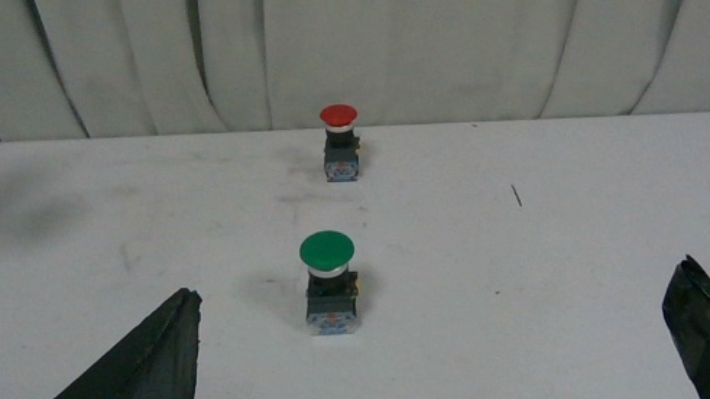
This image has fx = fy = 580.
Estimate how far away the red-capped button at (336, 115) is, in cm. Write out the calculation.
True size: about 3.7 cm
Edges: (320, 115), (356, 115)
Size in the image = 356 - 320 = 36 px
Depth = focal length * true size / size in the image = 580 * 3.7 / 36 = 59.6 cm
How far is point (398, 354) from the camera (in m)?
0.417
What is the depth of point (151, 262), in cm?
51.1
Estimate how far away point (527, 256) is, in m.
0.504
